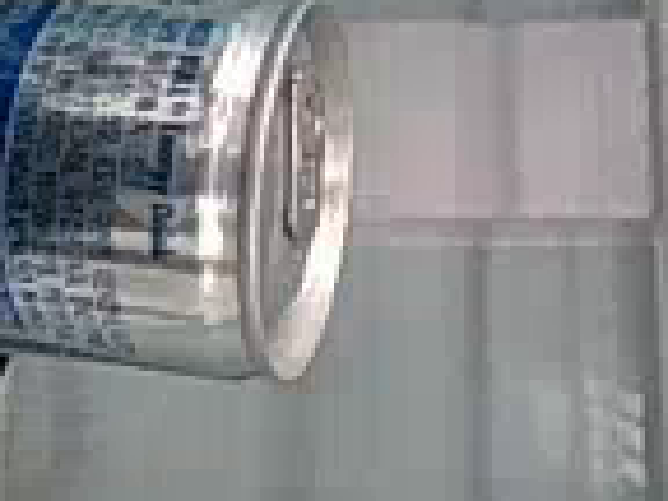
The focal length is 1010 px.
Let me know the depth of pixel x=568, y=71. [millimeters] Answer: 407 millimeters.
What depth does the camera see pixel x=540, y=118 at, in millimeters? Answer: 408 millimeters.
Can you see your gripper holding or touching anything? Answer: No gripper fingers are visible in the picture, so I can't see it holding or touching anything.
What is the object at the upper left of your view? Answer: A silver and blue can
does the can at x=118, y=178 sit further than 300 millimeters away from the lens Answer: Nope.
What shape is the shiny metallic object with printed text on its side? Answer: It is a cylinder with a round, rimmed end.
